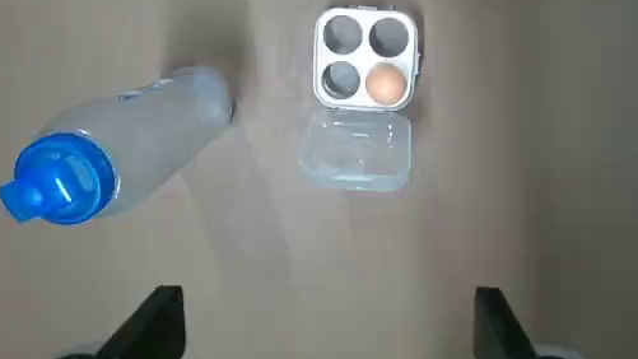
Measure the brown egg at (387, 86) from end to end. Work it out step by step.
Physical size ≈ 4.1 cm
Opposite edges: (371, 70), (400, 99)
Apparent size = √((400 − 371)² + (99 − 70)²) = 41 px
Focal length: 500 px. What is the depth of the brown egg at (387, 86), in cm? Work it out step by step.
Distance = focal length × physical size ÷ apparent size = 500 × 4.1 ÷ 41 = 50.0 cm
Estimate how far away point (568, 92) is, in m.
0.532
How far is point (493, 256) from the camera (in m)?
0.586
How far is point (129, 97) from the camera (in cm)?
41.3
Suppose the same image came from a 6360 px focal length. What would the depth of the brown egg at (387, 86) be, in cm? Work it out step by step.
Distance = focal length × physical size ÷ apparent size = 6360 × 4.1 ÷ 41 = 636.0 cm
